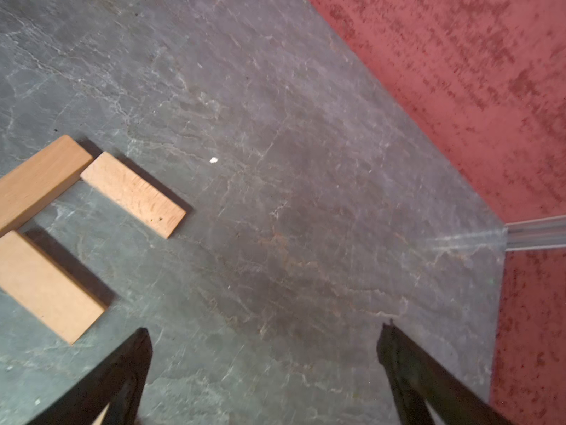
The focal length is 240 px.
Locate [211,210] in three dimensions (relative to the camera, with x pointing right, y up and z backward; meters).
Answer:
(-0.067, 0.002, -0.217)

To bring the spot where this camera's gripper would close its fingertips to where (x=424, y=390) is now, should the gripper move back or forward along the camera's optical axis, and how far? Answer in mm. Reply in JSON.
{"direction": "back", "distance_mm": 19}

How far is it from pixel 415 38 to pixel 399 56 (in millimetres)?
26

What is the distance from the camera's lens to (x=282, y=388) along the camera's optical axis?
214 mm

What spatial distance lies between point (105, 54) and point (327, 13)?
0.310 meters

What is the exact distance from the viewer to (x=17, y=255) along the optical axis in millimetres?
139

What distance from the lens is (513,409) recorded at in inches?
13.64

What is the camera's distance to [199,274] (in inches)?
7.91

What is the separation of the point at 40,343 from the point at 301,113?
0.303 m

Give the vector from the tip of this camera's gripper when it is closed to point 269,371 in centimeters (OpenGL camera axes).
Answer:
(-0.6, -8.1, -11.6)

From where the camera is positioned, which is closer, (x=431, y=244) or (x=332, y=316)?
(x=332, y=316)

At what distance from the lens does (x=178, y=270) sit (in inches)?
7.62

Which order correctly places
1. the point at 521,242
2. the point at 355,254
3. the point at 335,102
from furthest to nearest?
the point at 521,242 > the point at 335,102 > the point at 355,254

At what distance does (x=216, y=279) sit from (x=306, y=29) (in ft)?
1.077

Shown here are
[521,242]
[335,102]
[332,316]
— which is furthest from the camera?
[521,242]

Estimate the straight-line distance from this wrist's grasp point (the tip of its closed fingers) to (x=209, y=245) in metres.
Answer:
0.130

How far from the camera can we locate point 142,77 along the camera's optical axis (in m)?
0.211

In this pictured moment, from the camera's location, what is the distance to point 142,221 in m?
0.187

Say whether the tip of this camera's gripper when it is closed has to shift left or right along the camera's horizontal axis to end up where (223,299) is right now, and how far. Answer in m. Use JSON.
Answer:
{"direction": "left", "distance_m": 0.046}

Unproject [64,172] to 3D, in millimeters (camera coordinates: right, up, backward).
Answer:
(-157, 27, -158)

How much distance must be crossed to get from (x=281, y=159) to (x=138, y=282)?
175mm

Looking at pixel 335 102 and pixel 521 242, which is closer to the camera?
pixel 335 102

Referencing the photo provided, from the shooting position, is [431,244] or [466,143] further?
[466,143]

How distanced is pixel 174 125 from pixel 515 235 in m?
0.587

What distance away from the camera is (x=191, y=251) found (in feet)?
0.662

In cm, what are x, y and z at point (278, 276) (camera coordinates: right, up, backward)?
(-0.5, -5.8, -23.5)

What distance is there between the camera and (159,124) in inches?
8.26
